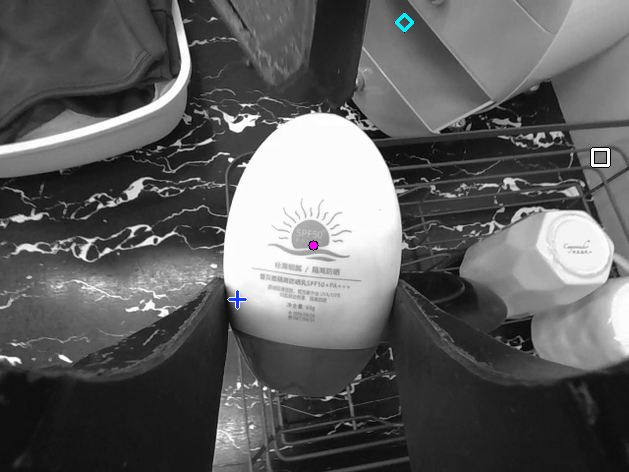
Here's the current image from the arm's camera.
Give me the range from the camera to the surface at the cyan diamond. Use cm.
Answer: ~46.3 centimetres.
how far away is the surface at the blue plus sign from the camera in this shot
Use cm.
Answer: ~12.9 centimetres.
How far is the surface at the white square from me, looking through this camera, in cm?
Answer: ~44.1 centimetres.
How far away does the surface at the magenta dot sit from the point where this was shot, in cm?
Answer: ~12.0 centimetres.
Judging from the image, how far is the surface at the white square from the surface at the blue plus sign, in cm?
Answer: ~48.6 centimetres.
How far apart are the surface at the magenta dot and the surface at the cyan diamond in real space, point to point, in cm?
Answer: ~44.6 centimetres.
